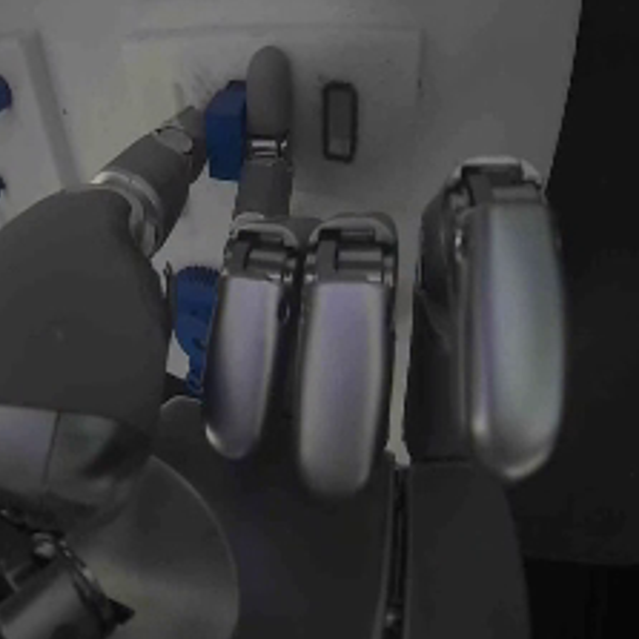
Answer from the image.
- Checking: how far is the point at (454,127) from the point at (141,121) in inches? Leave out the unit.
= 4.9
- nearer the camera? the point at (141,121) or the point at (497,21)
= point at (497,21)
- I need to know if the point at (333,75) is closer than 10 in to the camera. Return a boolean.
= true
- Please verify whether the lens is less than 2 in from the point at (371,187). Return a boolean.
= false
- i need the depth for the point at (287,61)
(in inches) Leave out the unit.
= 4.5
- Checking: how far is the point at (239,138) from my camera right now in inches? Leave out the unit.
= 4.7
- How far off is the point at (371,187) from the point at (497,21) in inches? Leave out the unit.
= 2.5
